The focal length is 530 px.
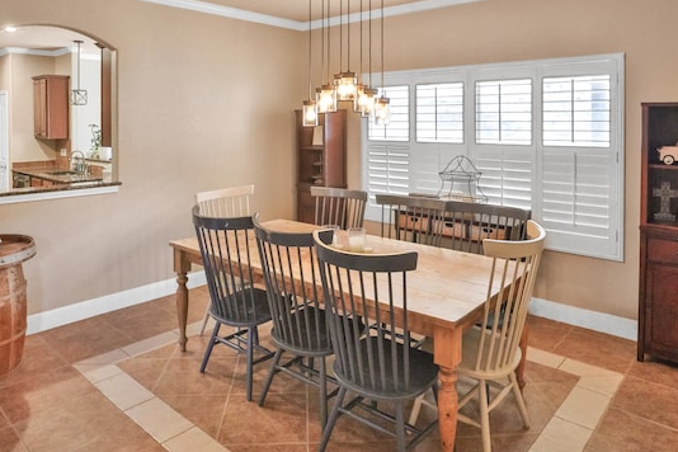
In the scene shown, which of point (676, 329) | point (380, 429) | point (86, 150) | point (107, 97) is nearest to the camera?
point (380, 429)

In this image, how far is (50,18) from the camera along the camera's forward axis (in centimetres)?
373

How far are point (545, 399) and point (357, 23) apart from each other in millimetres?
3803

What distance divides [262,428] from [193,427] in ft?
1.15

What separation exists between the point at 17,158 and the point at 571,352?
7.44 meters

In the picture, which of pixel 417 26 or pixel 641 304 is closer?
pixel 641 304

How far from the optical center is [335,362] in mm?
2333

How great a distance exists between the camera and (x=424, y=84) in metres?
4.72

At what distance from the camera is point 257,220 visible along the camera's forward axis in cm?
270

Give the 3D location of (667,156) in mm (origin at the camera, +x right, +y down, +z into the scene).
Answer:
(2016, -425, 3328)

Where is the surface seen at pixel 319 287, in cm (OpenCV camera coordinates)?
(-9, 29, 250)

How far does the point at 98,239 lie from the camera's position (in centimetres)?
422

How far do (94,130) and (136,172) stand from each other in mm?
3619

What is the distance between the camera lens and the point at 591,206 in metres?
3.91

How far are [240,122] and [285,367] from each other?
2936 mm

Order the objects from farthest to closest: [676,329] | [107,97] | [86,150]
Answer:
1. [86,150]
2. [107,97]
3. [676,329]

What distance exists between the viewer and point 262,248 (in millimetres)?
2577

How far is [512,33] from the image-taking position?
4217 millimetres

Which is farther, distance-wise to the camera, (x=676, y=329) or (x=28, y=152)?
(x=28, y=152)

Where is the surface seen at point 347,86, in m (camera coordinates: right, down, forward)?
(0.04, -0.74, 2.82)

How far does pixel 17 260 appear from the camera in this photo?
3017mm

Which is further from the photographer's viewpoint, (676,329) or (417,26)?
(417,26)

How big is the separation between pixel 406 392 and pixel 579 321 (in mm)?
2520
